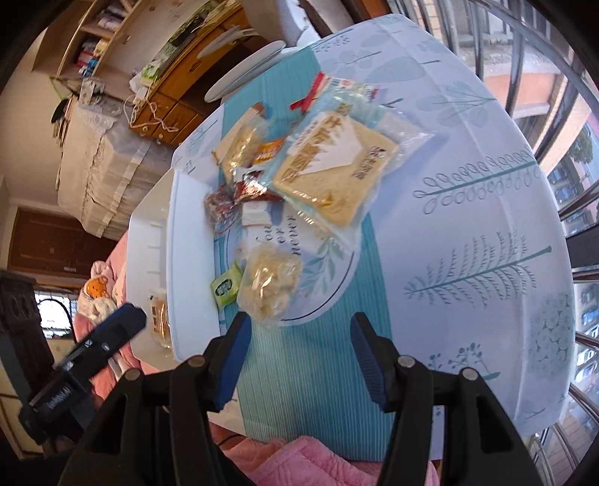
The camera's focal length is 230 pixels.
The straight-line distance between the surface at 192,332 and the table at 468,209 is 34.9 centimetres.
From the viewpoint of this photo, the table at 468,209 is 16.9 centimetres away.
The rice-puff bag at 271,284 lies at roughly 24.0 centimetres from the camera.
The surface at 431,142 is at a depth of 19.1 centimetres.
